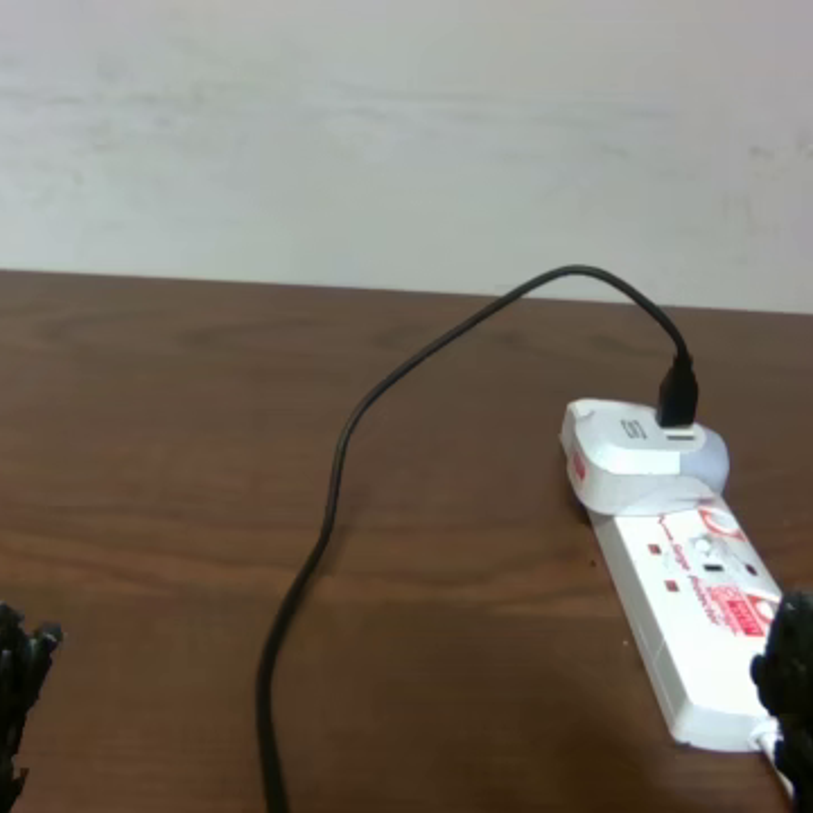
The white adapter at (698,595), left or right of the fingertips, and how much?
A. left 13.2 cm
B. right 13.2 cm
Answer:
B
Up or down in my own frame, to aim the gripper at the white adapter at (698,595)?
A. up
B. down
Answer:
B
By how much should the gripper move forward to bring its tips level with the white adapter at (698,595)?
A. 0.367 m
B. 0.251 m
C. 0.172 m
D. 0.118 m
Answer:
C
